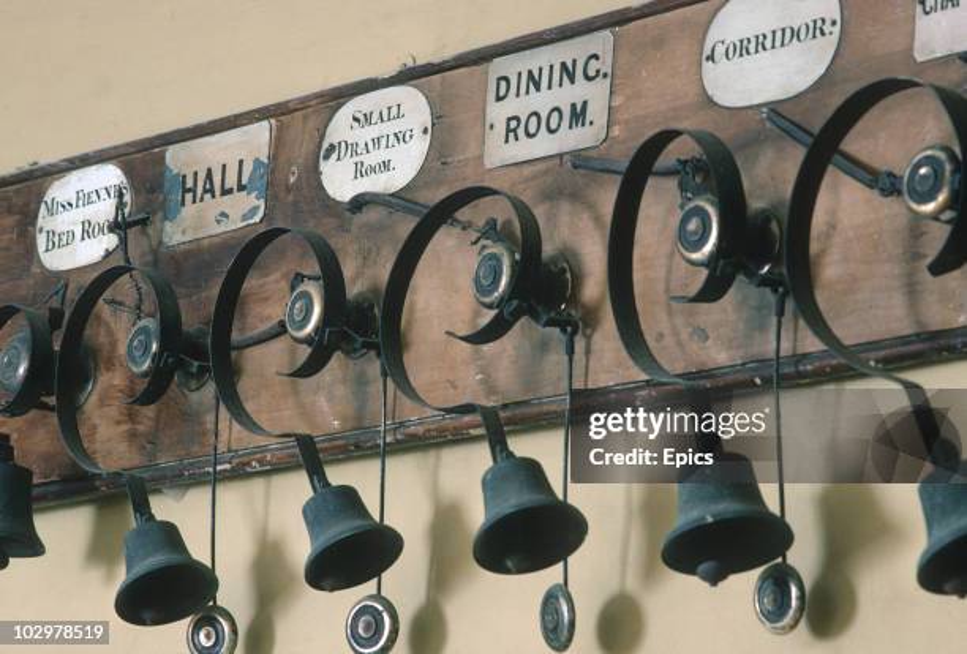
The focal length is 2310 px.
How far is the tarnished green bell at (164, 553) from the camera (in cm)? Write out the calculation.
Opposite edges: (140, 479), (140, 626)
Physical size ≈ 16.4 cm
Apparent size = 626 - 479 = 147 px
Distance = focal length × physical size / apparent size = 2310 × 16.4 / 147 = 257.7 cm
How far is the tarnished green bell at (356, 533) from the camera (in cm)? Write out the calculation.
Opposite edges: (344, 484), (344, 590)
Physical size ≈ 11.2 cm
Apparent size = 590 - 484 = 106 px
Distance = focal length × physical size / apparent size = 2310 × 11.2 / 106 = 244.1 cm
